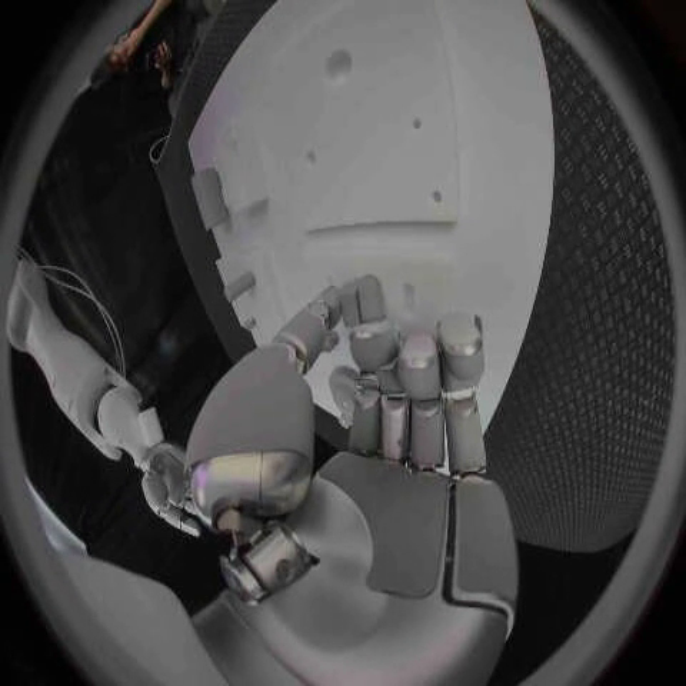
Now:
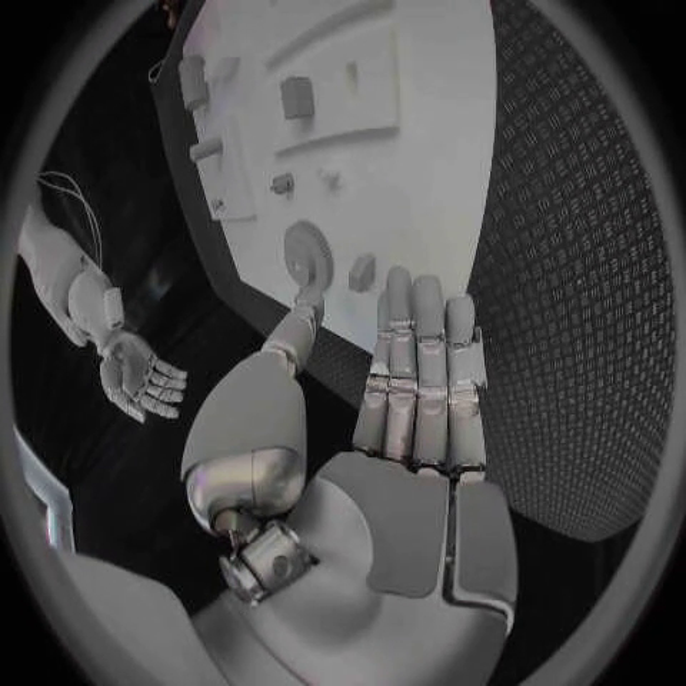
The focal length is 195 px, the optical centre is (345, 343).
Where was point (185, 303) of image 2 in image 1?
[197, 365]
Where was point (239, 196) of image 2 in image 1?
[275, 326]
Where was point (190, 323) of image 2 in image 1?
[204, 383]
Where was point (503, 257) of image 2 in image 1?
[511, 415]
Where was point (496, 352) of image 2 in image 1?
[503, 459]
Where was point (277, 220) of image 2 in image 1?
[319, 356]
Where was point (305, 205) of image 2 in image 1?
[350, 358]
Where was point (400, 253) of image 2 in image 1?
hidden
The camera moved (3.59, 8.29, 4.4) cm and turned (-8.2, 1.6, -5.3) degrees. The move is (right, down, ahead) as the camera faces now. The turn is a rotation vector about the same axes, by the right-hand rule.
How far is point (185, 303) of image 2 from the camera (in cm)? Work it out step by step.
Match in image 1: (197, 365)
Lens distortion: too large to triangulate
Estimated depth ≈ 102.2 cm
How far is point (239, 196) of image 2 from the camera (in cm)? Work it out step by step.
Match in image 1: (275, 326)
Lens distortion: too large to triangulate
Estimated depth ≈ 18.8 cm
